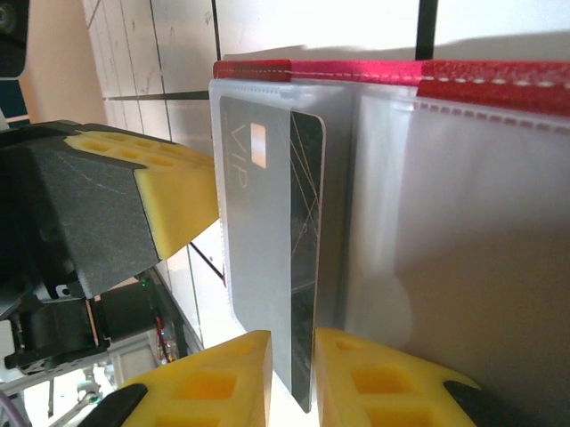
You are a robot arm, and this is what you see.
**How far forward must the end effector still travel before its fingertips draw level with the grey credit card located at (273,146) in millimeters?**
19mm.

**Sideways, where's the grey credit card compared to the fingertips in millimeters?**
Left by 5mm.

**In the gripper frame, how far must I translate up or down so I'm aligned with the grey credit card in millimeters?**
Up by 49mm.

